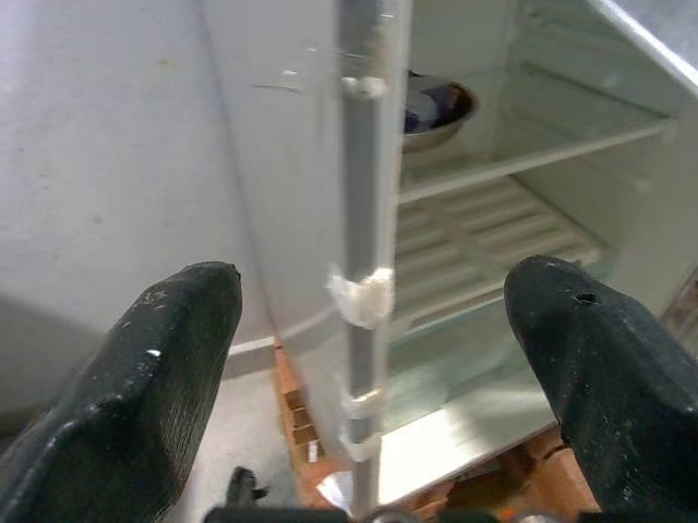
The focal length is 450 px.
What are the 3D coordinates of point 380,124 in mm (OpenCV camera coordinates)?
(13, -64, 202)

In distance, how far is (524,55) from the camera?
0.594 m

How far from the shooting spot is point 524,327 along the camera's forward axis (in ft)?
0.304

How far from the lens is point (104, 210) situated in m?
0.647

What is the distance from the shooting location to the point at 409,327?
46.8 cm

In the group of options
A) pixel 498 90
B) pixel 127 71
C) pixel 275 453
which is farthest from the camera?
pixel 275 453

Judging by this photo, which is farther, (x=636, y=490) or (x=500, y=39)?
(x=500, y=39)

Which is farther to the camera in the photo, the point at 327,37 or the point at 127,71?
the point at 127,71

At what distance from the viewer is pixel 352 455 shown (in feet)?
1.397

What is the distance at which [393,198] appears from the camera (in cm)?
24.2

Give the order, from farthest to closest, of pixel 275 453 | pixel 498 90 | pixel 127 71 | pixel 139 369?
pixel 275 453 > pixel 498 90 > pixel 127 71 > pixel 139 369

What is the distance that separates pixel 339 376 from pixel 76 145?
0.483 m

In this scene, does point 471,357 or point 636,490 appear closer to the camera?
point 636,490

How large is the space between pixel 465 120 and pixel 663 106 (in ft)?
0.764

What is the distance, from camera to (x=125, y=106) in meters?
0.567

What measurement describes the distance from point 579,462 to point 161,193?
2.220 feet

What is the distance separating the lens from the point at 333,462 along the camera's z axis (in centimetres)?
60.4

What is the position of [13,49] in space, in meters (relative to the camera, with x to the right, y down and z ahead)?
(-0.379, -0.242, 0.493)

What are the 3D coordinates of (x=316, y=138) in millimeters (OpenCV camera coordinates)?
(-19, -66, 233)

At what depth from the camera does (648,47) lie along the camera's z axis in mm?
194

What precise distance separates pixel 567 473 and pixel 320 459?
358mm

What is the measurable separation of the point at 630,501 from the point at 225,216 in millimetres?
700

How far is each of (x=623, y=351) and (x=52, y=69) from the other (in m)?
0.646
